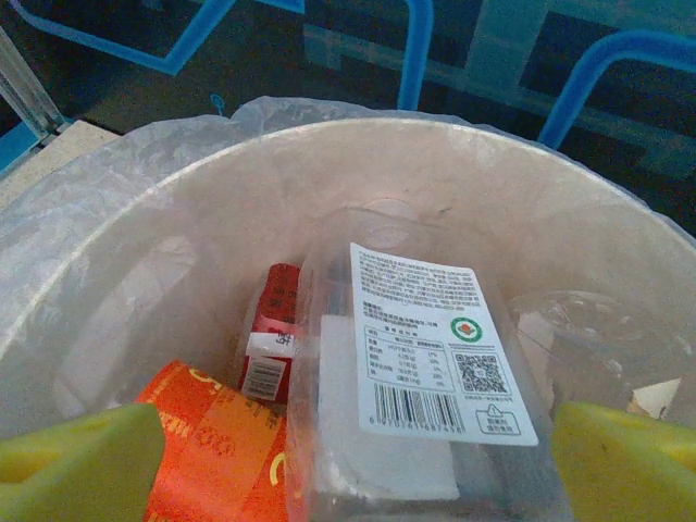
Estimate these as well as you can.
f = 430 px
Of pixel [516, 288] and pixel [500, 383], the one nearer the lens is pixel [500, 383].
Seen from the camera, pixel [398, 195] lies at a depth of 22.8 cm.
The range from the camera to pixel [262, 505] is 14.2 cm.
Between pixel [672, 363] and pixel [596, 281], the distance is 4.5 cm.
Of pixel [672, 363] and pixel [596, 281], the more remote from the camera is pixel [596, 281].
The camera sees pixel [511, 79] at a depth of 30.2 cm.
